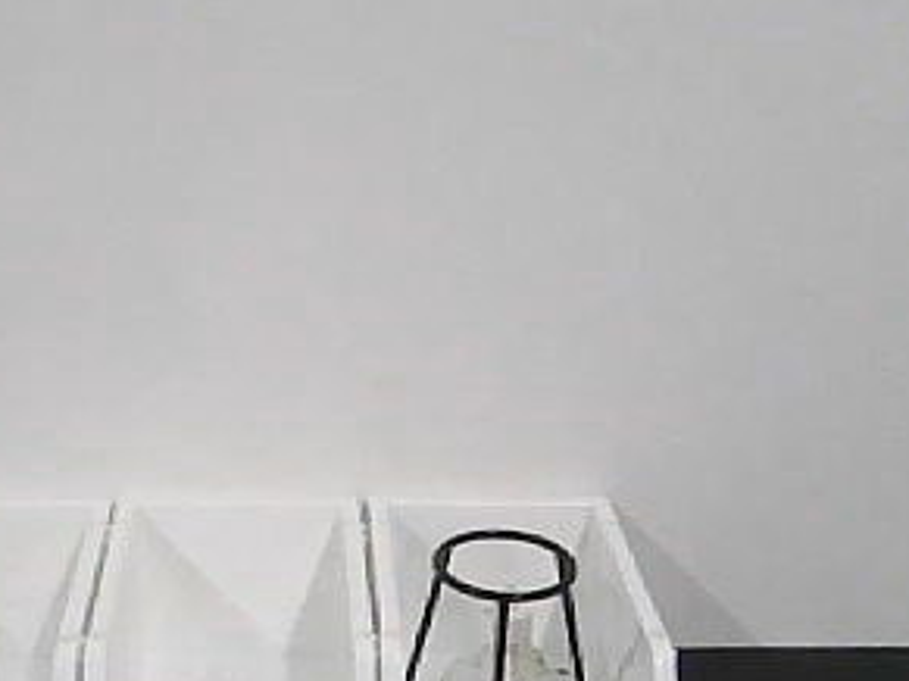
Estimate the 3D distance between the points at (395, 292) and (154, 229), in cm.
14.8
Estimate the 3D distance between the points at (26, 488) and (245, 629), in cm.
16.7
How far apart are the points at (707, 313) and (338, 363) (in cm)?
22.5
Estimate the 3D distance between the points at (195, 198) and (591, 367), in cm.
26.1
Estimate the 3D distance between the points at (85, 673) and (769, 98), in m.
0.507
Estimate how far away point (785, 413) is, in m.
0.961
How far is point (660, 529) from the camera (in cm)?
98.7
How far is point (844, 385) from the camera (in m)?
0.957
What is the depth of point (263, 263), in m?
0.918
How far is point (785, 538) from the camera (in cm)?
99.5
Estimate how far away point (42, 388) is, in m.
0.946
